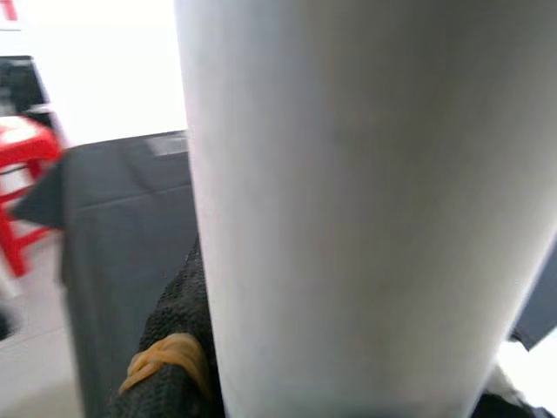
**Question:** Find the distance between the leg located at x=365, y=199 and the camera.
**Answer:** approx. 45 mm

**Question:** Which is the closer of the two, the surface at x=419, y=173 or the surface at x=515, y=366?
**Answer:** the surface at x=419, y=173

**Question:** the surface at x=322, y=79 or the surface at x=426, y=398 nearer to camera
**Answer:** the surface at x=322, y=79

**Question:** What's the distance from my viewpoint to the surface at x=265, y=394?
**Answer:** approx. 63 mm

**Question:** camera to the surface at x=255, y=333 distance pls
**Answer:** approx. 58 mm

